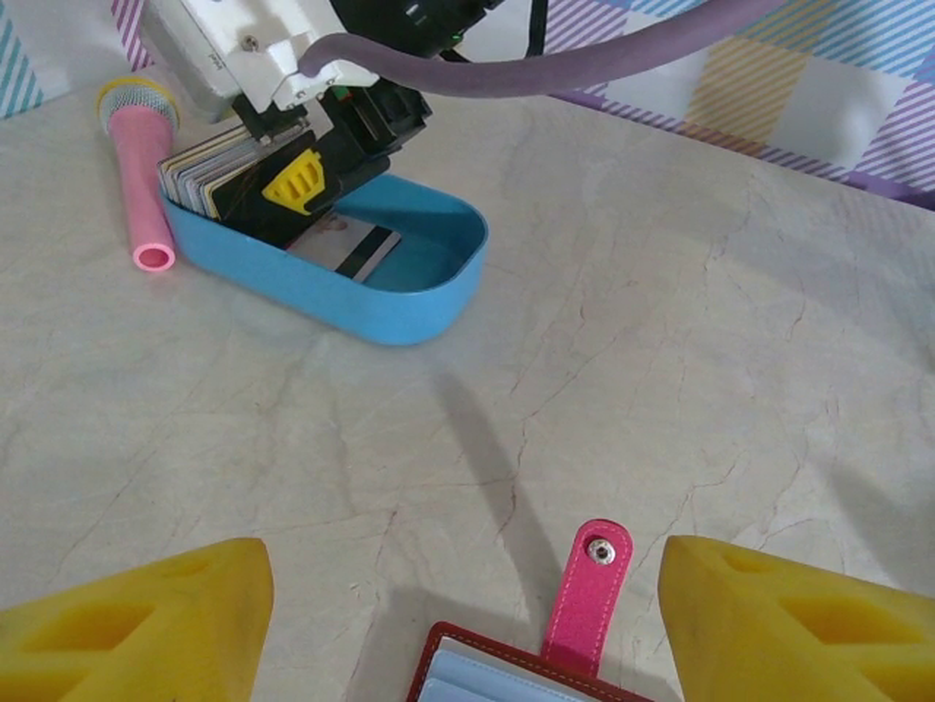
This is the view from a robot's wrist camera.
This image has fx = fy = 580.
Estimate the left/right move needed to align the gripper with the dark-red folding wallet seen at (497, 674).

right by 1.3 centimeters

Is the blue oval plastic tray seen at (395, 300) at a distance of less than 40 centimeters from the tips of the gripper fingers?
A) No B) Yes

B

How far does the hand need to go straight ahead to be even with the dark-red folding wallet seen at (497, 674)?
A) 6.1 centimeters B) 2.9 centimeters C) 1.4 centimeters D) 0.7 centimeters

A

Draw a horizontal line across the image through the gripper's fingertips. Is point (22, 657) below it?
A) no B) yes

B

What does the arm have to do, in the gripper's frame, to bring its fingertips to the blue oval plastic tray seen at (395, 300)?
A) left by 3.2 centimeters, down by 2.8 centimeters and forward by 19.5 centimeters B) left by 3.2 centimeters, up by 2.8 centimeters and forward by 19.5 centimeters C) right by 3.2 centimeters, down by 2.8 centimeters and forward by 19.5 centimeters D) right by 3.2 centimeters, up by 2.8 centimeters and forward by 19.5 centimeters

A

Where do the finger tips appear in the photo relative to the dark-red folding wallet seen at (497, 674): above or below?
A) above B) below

A

